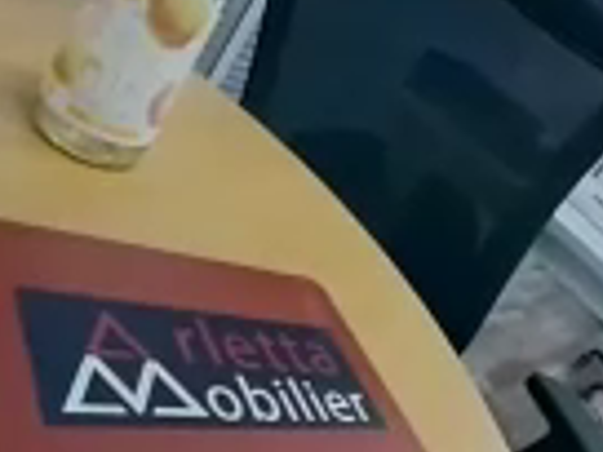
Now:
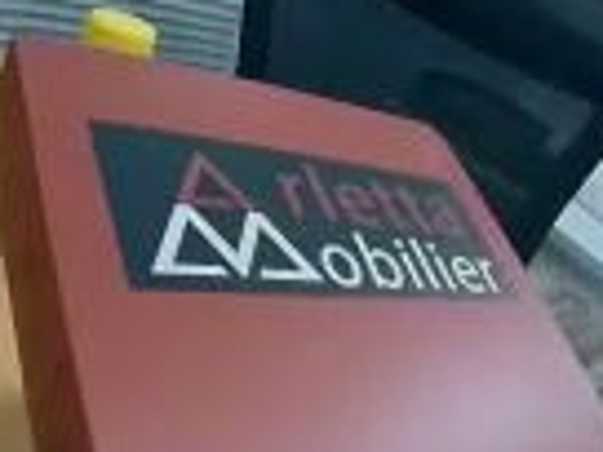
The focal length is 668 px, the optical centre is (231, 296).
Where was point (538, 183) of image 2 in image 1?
[538, 173]
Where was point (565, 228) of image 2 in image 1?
[562, 218]
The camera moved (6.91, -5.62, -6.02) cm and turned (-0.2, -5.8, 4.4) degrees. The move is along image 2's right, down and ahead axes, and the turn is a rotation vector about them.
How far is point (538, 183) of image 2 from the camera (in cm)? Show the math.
In image 1: (538, 173)
Lens distortion: too large to triangulate
Depth by eye: about 75.3 cm
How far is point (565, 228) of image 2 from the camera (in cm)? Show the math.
In image 1: (562, 218)
Lens distortion: too large to triangulate
Depth by eye: about 96.4 cm
